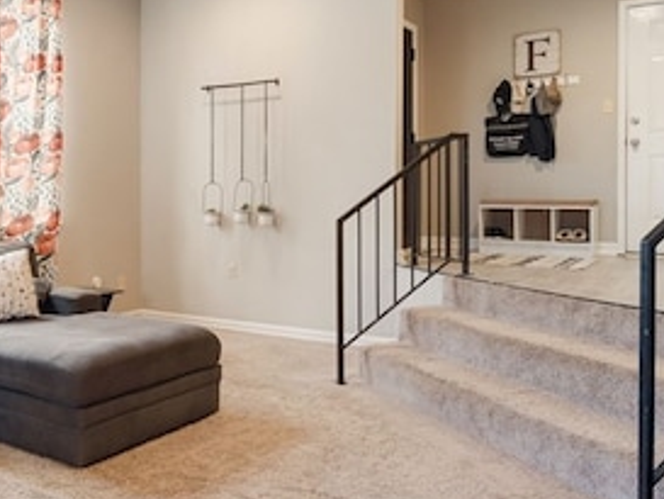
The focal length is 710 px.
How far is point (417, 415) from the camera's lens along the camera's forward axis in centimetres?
358

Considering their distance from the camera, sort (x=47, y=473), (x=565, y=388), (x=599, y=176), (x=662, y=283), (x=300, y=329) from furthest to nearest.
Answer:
(x=599, y=176) > (x=300, y=329) > (x=662, y=283) > (x=565, y=388) > (x=47, y=473)

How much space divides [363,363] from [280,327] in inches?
52.7

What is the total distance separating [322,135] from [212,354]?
7.19ft

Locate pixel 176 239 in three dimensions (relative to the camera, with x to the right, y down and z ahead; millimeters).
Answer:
(-1298, -82, 5664)

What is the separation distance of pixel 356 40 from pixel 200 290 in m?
2.27

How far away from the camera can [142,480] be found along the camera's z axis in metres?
2.60

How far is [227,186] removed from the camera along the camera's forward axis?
5.47 m

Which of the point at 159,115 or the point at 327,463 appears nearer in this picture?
the point at 327,463

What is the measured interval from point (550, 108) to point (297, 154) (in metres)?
2.49

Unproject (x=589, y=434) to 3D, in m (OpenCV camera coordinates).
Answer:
(0.93, 0.68, 2.77)

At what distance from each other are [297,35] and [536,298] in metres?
2.58

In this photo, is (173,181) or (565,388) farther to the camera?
(173,181)

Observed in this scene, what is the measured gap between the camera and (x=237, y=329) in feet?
17.8

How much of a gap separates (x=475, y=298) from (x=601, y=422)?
138 centimetres

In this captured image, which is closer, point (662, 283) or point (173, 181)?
point (662, 283)

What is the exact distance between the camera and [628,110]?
6168 mm

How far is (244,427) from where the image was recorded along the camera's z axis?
3.26m

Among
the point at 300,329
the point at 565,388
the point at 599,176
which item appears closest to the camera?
the point at 565,388

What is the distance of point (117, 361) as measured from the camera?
2.84m

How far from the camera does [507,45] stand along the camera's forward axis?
6.55 m

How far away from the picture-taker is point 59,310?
387 centimetres

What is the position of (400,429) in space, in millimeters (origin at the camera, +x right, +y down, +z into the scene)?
(290, 826, 3340)
